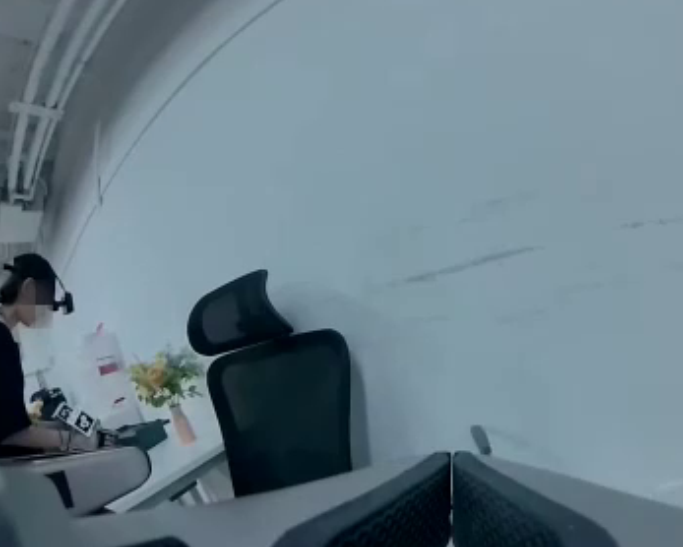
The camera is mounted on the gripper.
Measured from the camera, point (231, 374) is 79.8 cm away.
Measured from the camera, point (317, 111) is 75.1 cm away.
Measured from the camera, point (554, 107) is 44.3 cm away.
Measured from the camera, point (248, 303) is 70.4 cm away.
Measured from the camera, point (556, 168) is 44.6 cm away.
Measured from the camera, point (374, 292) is 66.8 cm away.
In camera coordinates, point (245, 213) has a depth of 89.8 cm.
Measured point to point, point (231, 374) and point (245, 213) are 43.9 cm apart.
